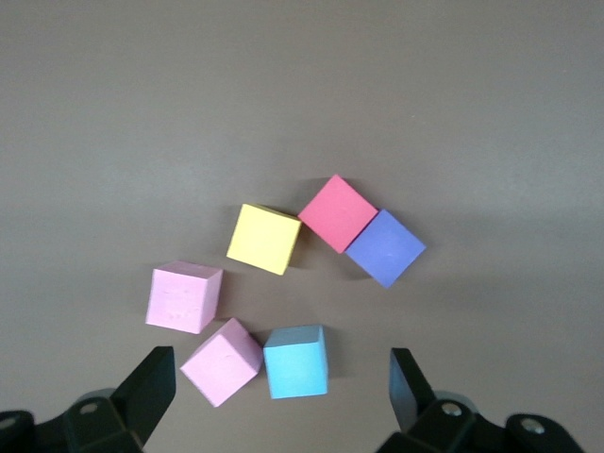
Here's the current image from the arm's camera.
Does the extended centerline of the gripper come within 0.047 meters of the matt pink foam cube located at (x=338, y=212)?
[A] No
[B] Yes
A
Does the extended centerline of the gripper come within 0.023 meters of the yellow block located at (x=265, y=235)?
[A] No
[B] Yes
A
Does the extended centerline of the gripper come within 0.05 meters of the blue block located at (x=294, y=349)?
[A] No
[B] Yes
A
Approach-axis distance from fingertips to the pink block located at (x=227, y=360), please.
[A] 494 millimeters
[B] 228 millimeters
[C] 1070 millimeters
B
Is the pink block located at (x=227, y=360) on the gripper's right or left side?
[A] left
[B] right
A
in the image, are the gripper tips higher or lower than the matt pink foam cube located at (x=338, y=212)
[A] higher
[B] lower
B
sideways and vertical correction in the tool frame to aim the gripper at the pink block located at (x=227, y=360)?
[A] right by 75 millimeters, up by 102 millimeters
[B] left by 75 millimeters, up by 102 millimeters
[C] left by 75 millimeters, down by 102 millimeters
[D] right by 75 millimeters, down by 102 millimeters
C
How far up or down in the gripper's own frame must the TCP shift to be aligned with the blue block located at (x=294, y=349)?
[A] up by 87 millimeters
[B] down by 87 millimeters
B
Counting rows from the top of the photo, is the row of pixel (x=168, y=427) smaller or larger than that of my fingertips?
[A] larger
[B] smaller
A
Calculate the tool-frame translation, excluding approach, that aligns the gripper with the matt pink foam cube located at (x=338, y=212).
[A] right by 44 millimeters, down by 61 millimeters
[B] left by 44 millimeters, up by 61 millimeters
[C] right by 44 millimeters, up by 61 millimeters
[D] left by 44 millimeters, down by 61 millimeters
C
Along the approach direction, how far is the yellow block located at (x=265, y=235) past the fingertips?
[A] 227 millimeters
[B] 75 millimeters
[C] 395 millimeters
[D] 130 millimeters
A
